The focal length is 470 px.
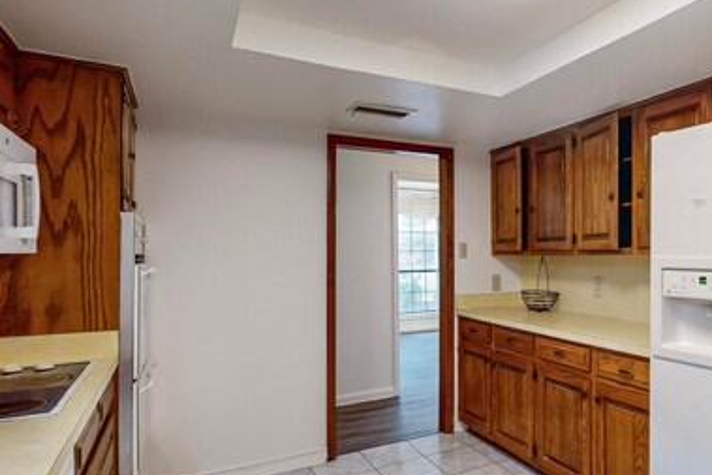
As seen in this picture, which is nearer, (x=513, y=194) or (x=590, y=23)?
(x=590, y=23)

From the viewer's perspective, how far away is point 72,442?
3.83 feet

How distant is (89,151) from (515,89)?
1918mm

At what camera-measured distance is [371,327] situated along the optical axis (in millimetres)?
4261

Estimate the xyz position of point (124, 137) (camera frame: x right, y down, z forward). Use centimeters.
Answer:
(-100, -42, 214)

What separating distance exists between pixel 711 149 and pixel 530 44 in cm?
95

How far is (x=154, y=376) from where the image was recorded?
2.59 m

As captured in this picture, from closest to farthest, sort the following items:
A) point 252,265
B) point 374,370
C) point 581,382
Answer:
point 581,382, point 252,265, point 374,370

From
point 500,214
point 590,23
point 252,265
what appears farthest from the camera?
point 500,214

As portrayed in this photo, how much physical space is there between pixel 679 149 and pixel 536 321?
1447mm

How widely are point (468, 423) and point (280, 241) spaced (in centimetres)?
184

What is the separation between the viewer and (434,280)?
7.12 meters

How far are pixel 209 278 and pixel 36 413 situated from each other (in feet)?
4.74

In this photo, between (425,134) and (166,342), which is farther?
(425,134)

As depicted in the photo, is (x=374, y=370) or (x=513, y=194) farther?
(x=374, y=370)

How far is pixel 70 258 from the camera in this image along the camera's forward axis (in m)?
1.98

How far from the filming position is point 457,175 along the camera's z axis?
3.50 metres

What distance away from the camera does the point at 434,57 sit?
228 cm

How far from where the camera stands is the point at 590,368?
2.25 metres

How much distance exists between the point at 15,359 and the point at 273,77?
1.57m

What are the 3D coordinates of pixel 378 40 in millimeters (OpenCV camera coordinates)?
(105, -851, 2126)

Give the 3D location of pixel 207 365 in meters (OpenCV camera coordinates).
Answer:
(-0.85, 0.74, 2.71)

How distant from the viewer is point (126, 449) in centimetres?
201
